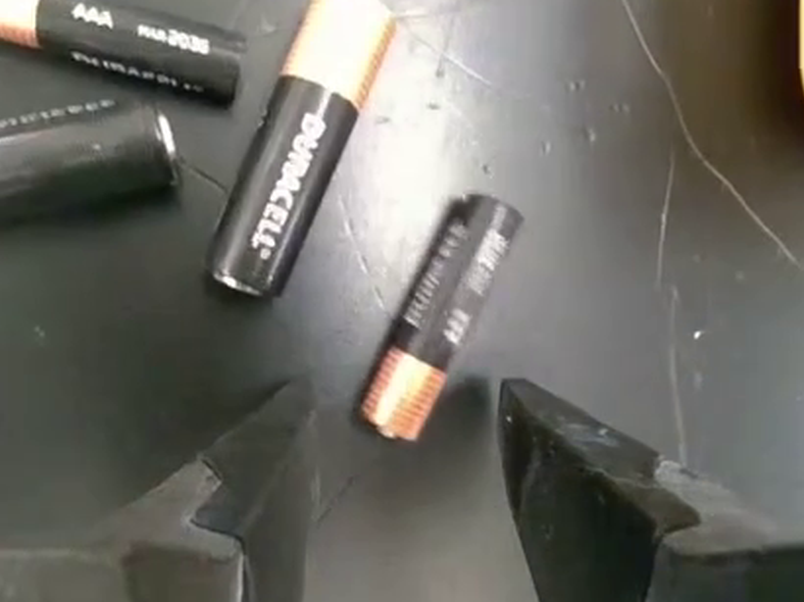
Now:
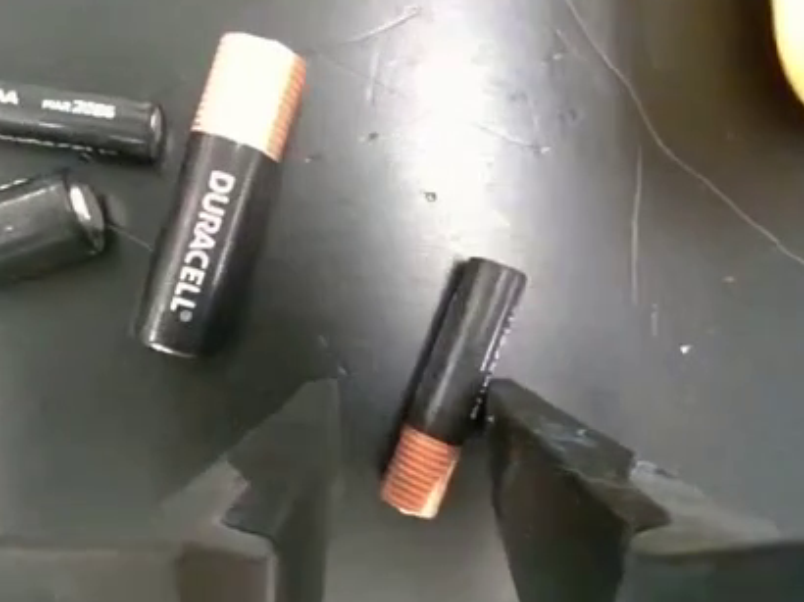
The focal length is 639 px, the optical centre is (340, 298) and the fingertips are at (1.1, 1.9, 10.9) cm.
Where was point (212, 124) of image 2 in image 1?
[304, 70]
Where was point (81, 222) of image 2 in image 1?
[166, 151]
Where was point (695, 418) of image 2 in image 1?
[694, 400]
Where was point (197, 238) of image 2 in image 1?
[284, 177]
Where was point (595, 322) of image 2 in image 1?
[617, 308]
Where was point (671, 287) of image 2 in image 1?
[687, 281]
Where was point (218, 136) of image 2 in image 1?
[310, 81]
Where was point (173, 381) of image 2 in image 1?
[232, 322]
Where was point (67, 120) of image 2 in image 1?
[159, 50]
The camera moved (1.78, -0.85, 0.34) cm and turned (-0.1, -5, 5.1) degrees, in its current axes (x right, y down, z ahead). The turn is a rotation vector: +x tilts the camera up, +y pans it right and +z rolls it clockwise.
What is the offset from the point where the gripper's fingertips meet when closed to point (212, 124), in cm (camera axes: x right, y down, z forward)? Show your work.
In image 1: (304, 70)
Lens distortion: small
Without the rotation = (304, 70) rotated by (0.1, 5, -5.1) degrees = (340, 71)
Parallax in x = 340 - 212 = 128 px
Pixels from centre = 340 - 340 = 0 px
Depth = (focal length * move right - pixels from centre * move ahead) / parallax = (639 * 1.78 - 0 * 0.34) / 128 = (1137.42 - 0) / 128 = 1137.42 / 128 = 8.9 cm
Right of the camera = (x - centre x) * depth / focal length = (212 - 340) * 8.9 / 639 = -1.8 cm
Down from the camera = (y - centre y) * depth / focal length = (124 - 298) * 8.9 / 639 = -2.4 cm
From the fingertips = (right, down, depth) - fingertips = (-1.8, -2.4, 8.9) - (1.1, 1.9, 10.9) = (-2.9, -4.3, -2.0) cm
Would the fingertips close on that exact spot? no
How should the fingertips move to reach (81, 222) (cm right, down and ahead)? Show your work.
In image 1: (166, 151)
Lens distortion: small
Without the rotation = (166, 151) rotated by (0.1, 5, -5.1) degrees = (212, 166)
Parallax in x = 212 - 81 = 131 px
Pixels from centre = 212 - 340 = -128 px
Depth = (focal length * move right - pixels from centre * move ahead) / parallax = (639 * 1.78 - (-128) * 0.34) / 131 = (1137.42 - (-43.52)) / 131 = 1180.94 / 131 = 9.0 cm
Right of the camera = (x - centre x) * depth / focal length = (81 - 340) * 9.0 / 639 = -3.6 cm
Down from the camera = (y - centre y) * depth / focal length = (222 - 298) * 9.0 / 639 = -1.1 cm
From the fingertips = (right, down, depth) - fingertips = (-3.6, -1.1, 9.0) - (1.1, 1.9, 10.9) = (-4.7, -3.0, -1.9) cm
Would the fingertips close on that exact spot? no
